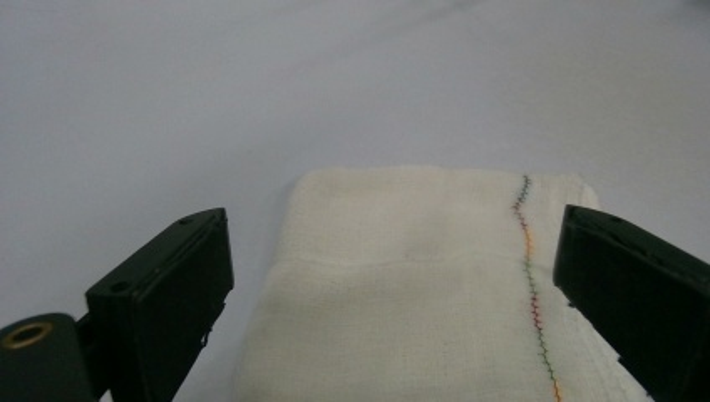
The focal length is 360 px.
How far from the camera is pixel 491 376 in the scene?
132 millimetres

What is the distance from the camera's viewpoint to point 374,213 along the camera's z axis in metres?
0.170

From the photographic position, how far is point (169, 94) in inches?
7.83

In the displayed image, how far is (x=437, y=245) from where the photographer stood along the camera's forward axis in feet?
0.539

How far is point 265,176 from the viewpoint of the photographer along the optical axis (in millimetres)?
175

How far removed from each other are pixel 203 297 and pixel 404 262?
94mm

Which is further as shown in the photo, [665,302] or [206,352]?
[206,352]

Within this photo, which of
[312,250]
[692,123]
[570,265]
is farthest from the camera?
[692,123]

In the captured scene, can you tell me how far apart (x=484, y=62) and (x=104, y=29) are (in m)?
0.247

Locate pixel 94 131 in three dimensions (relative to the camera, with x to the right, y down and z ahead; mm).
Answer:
(-130, -35, 179)

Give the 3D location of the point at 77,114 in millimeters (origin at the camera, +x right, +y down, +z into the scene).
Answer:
(-141, -44, 183)

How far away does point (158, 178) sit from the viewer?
0.168 metres

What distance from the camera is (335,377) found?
127 mm

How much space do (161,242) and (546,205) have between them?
0.176m

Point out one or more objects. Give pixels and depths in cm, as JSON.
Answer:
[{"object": "towel", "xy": [409, 283], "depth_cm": 15.1}]

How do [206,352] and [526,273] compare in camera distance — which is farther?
[526,273]

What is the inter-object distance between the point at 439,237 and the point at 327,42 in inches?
6.09

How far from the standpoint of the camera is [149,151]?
0.176 metres
